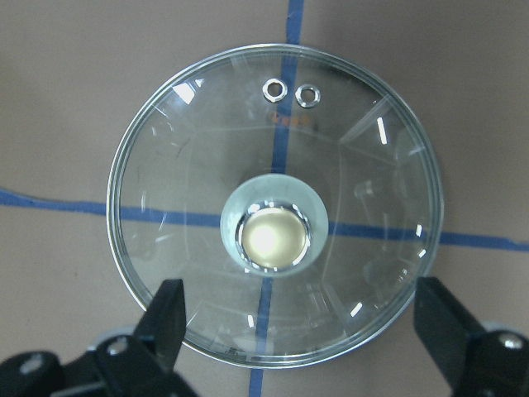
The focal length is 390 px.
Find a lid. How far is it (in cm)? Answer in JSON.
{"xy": [274, 184], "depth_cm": 24.0}
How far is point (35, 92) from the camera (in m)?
0.267
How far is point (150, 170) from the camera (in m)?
0.278
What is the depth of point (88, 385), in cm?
9.5
